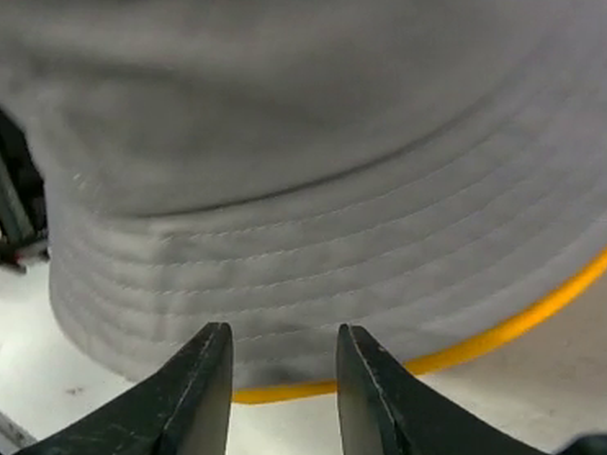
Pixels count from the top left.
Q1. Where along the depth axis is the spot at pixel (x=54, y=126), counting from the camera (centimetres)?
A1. 14.9 cm

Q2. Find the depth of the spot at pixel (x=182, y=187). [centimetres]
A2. 15.8 cm

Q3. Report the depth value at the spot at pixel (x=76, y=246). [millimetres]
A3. 186 mm

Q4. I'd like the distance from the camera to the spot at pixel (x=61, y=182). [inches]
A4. 6.8 in

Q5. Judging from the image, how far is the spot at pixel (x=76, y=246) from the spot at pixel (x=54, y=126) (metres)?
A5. 0.048 m

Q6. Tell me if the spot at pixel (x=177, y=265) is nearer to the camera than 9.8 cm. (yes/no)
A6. no

